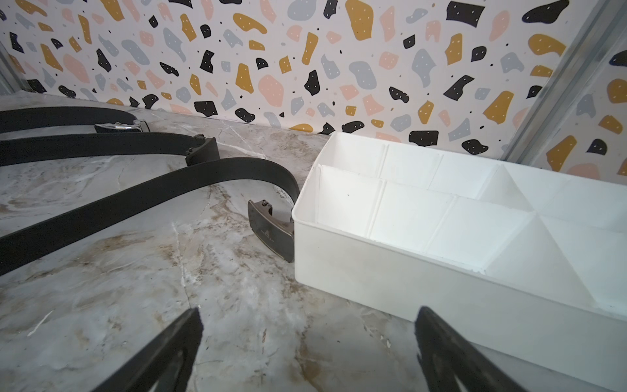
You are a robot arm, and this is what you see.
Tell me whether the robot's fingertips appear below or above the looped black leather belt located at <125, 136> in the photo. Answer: below
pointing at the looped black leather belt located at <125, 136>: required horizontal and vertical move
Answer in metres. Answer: left 0.296, up 0.009
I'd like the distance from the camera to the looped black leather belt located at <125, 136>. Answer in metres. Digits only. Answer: 0.350
